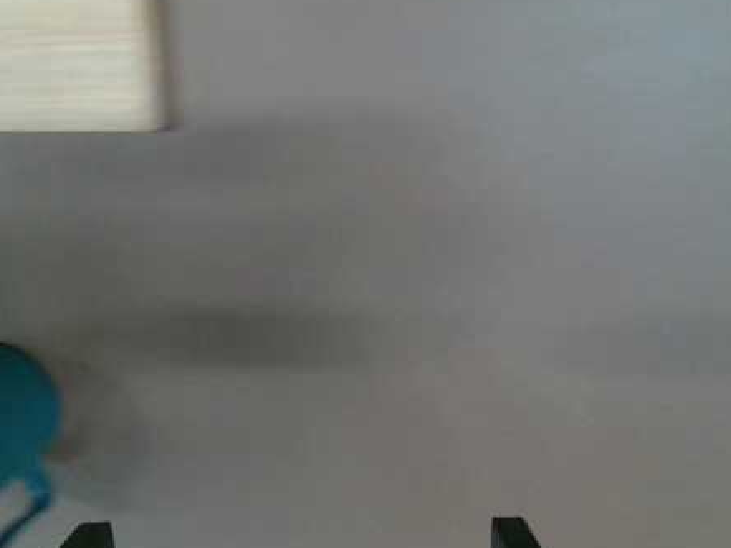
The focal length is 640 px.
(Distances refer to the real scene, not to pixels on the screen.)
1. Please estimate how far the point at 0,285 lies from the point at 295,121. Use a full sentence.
distance from the point at 0,285 to the point at 295,121 is roughly 19.5 centimeters
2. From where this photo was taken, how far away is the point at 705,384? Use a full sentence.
The distance between the lens and the point at 705,384 is 31.6 centimeters.
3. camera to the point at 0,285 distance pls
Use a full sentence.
The z-distance from the camera to the point at 0,285 is 35.3 centimeters.
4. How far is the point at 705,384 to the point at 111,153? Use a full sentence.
The point at 705,384 and the point at 111,153 are 31.8 centimeters apart.
